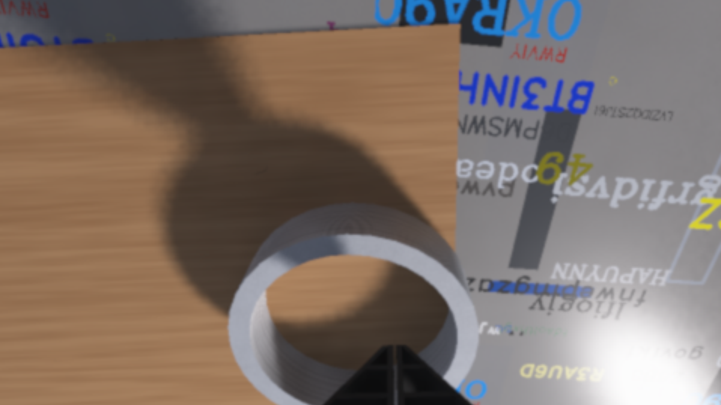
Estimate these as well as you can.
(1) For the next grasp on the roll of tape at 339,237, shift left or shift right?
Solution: left
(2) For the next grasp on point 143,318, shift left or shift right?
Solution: left
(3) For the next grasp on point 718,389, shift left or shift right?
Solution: right
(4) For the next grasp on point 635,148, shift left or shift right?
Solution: right
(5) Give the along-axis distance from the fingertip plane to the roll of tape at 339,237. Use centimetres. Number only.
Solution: 1.7
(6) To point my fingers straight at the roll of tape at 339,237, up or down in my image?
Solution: up
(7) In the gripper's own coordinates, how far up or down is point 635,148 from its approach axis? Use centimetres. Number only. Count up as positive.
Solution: +5.8
